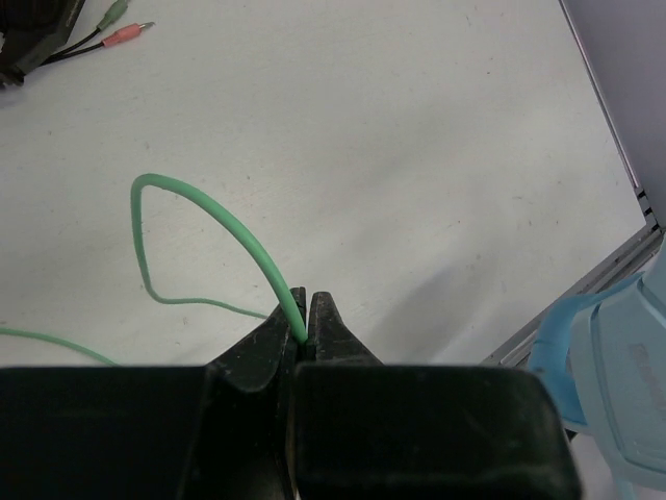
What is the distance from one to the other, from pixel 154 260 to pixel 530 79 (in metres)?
0.523

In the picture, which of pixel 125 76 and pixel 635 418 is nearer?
pixel 635 418

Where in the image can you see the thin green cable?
[224,221]

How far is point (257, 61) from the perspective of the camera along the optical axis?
1.282ft

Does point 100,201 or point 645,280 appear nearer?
point 645,280

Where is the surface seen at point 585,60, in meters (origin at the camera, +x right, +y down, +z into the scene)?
(0.389, -0.288, 0.604)

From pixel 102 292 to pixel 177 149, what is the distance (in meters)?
0.134

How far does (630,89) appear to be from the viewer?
2.016 feet

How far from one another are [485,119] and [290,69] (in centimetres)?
25.4

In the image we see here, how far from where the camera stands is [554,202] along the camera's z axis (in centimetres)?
54.1

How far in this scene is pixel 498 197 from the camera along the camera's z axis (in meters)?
0.501

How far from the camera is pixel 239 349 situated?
0.091m

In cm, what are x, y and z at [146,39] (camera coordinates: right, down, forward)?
(-15.6, -18.7, 35.1)

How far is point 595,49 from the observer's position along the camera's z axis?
62.5cm

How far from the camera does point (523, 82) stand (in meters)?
0.538

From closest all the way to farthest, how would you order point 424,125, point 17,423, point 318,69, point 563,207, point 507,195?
1. point 17,423
2. point 318,69
3. point 424,125
4. point 507,195
5. point 563,207

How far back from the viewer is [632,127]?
632 millimetres

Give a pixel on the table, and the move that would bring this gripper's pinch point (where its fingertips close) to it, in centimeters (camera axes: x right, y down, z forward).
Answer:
[416, 156], offset (10.8, -12.5, 30.7)

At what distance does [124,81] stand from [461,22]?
402 millimetres
